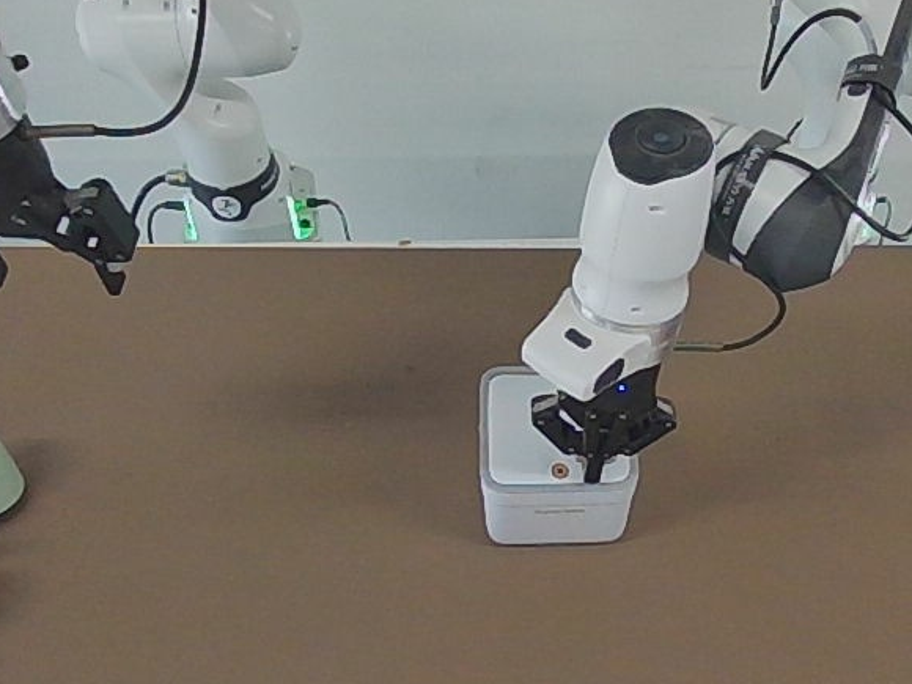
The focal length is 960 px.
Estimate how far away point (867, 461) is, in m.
1.065
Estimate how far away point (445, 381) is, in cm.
112.0
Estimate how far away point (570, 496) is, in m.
0.901
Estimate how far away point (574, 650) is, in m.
0.929
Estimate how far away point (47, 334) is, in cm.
114.7
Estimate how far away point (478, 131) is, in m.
1.848
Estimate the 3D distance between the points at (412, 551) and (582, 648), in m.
0.201
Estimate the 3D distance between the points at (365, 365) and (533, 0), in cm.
84.5
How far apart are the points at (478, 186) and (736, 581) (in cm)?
121.9
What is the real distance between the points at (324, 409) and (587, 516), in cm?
34.6
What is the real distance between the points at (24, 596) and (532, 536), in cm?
50.3
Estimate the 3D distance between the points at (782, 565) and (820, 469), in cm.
13.2
